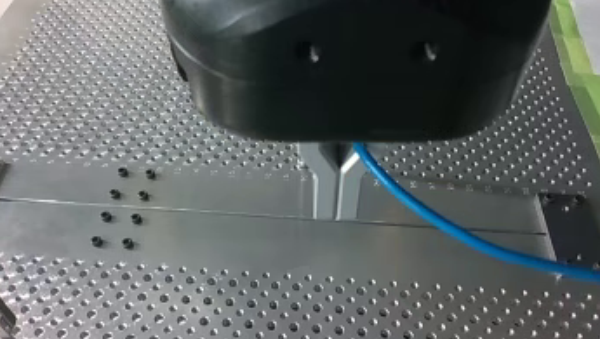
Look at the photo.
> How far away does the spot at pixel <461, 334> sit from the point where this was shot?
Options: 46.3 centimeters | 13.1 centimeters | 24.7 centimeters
46.3 centimeters
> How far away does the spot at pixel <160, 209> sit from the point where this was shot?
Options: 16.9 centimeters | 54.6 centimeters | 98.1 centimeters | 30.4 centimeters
54.6 centimeters
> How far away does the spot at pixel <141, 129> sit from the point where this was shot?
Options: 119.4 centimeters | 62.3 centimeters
62.3 centimeters
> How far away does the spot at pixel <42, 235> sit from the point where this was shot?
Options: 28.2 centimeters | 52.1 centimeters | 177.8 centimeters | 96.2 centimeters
52.1 centimeters
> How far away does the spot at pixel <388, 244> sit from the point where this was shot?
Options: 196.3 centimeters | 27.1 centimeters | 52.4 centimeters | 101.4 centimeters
52.4 centimeters
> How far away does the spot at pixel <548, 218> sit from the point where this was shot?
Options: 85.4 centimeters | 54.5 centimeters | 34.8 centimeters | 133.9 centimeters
54.5 centimeters
